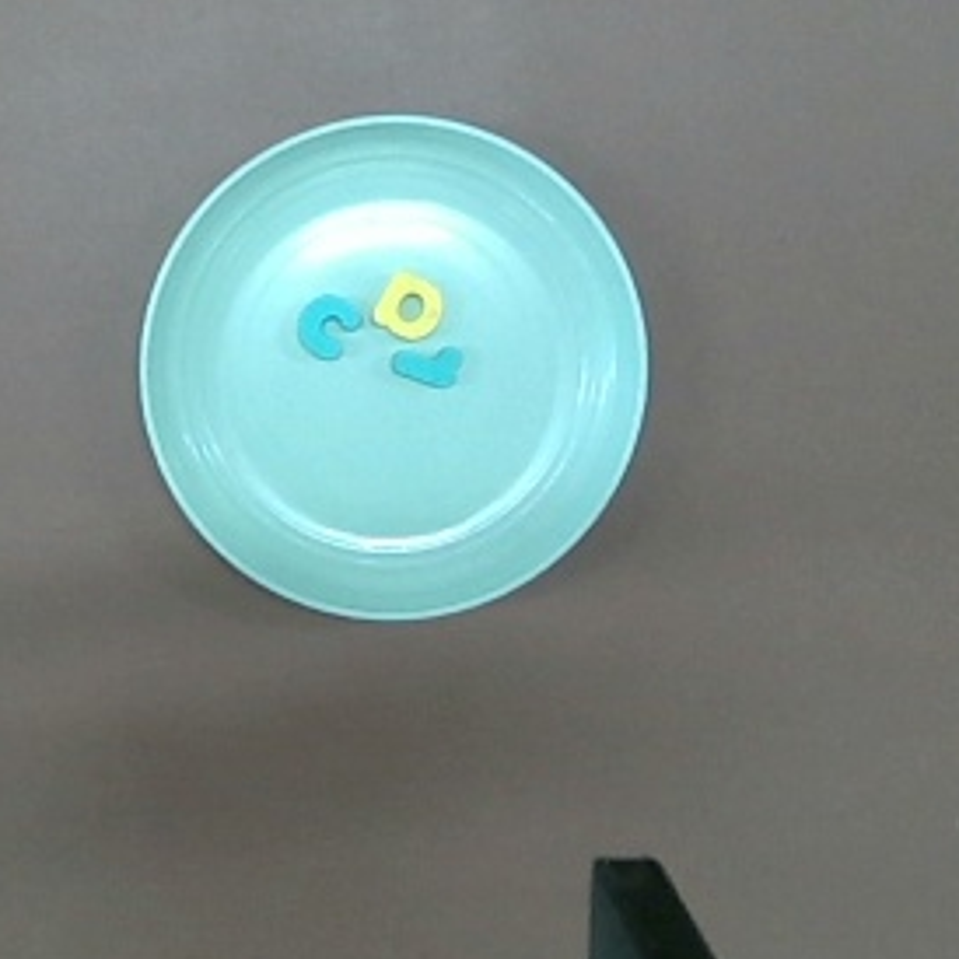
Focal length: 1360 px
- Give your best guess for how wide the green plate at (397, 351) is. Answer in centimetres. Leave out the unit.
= 19.8
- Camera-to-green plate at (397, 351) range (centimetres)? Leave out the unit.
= 54.9
